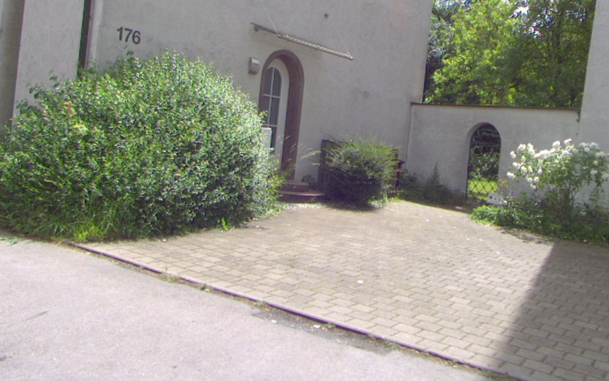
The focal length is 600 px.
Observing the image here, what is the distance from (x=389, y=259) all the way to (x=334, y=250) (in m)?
0.68

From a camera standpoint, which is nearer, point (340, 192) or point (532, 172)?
point (532, 172)

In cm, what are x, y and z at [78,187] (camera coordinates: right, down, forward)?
(-251, -5, 686)

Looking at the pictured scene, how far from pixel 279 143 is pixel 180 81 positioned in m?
4.27

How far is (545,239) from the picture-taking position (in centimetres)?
999

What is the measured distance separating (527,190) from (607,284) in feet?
20.2

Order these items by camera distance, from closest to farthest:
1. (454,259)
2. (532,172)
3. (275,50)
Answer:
(454,259) < (532,172) < (275,50)

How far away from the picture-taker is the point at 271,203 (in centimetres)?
997

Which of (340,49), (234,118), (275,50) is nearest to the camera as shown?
(234,118)

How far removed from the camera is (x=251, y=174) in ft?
28.2

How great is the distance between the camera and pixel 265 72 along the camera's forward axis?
11463 mm

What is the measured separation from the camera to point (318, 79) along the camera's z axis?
12526 millimetres

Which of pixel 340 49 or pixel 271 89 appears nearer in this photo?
pixel 271 89

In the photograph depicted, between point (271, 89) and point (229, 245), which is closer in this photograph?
point (229, 245)

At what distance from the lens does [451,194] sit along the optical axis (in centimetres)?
1431

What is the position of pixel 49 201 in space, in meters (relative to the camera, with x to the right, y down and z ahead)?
(-2.80, 0.11, 6.82)

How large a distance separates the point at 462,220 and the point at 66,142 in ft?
24.2

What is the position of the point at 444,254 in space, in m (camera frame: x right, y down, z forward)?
(1.84, 0.81, 7.87)

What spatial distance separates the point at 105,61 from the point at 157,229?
322 centimetres

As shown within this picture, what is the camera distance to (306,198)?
1110cm

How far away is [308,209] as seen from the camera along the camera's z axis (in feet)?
35.0

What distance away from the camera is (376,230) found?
924cm

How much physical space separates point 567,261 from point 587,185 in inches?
166
